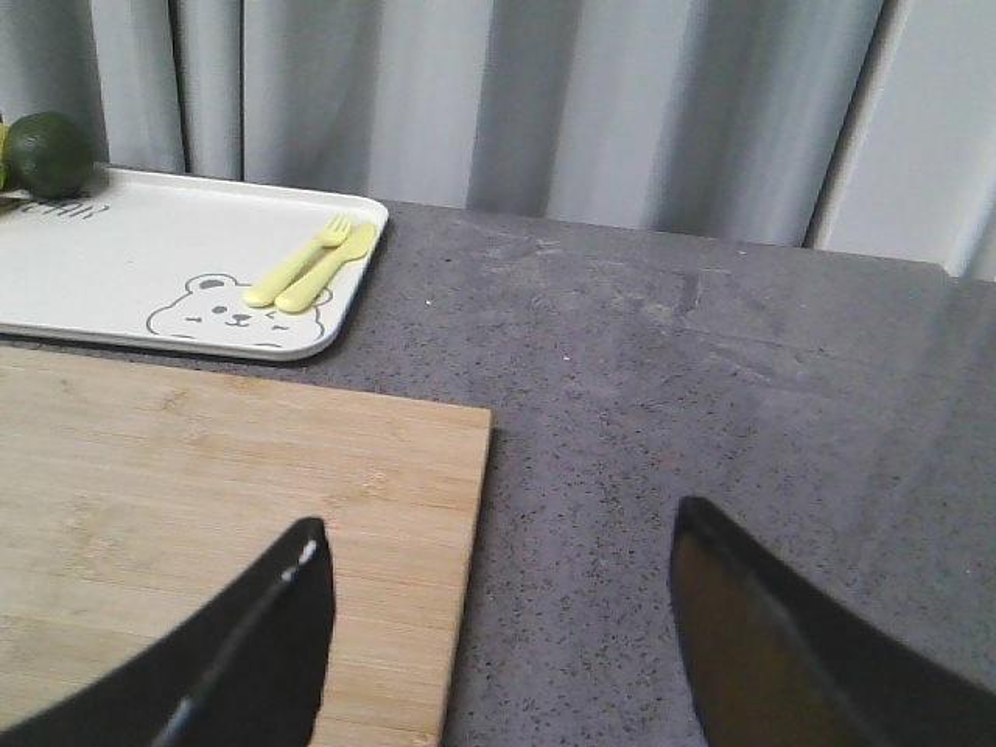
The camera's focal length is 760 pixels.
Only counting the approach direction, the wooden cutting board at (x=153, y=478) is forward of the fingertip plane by 23 cm.
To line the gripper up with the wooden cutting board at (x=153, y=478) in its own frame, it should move 17 cm left and 12 cm down.
